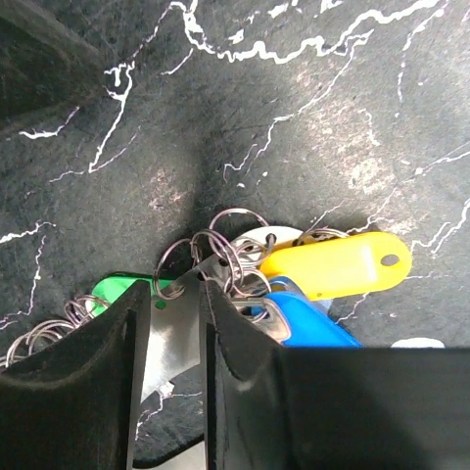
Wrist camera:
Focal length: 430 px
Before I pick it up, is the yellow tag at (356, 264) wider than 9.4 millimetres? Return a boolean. True
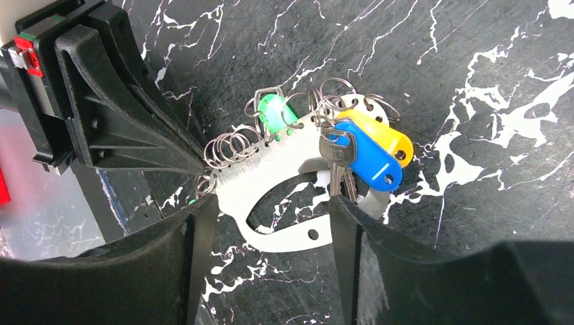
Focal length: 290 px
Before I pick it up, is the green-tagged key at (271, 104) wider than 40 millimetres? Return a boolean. False
